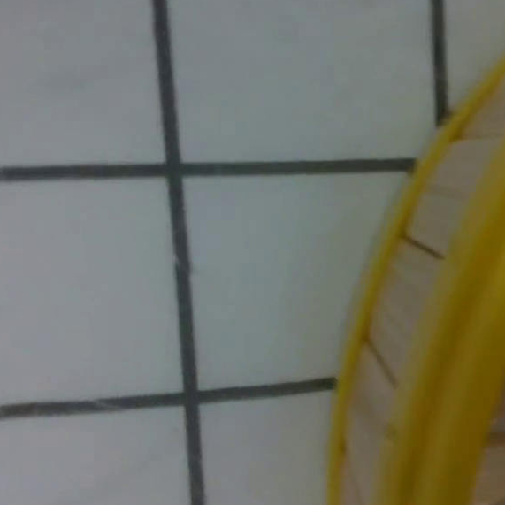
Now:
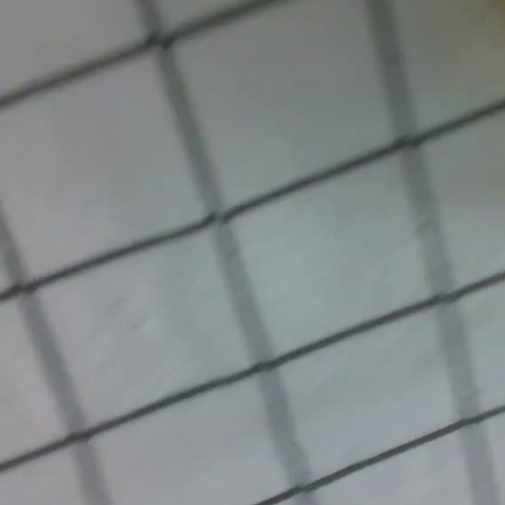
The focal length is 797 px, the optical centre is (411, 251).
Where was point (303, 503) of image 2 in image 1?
out of view
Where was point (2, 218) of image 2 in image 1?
out of view
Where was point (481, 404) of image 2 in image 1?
out of view
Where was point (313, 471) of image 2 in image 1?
out of view
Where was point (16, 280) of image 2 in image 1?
out of view
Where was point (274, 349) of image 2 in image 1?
out of view
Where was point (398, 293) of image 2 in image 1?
out of view
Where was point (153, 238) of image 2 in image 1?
out of view
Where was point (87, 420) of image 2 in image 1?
out of view
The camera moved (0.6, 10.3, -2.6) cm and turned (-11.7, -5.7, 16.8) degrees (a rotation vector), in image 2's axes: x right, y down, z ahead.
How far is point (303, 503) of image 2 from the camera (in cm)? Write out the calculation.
Match in image 1: out of view, so can't triangulate
Estimated depth ~ 22.0 cm
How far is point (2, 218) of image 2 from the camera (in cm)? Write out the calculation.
Match in image 1: out of view, so can't triangulate
Estimated depth ~ 18.7 cm
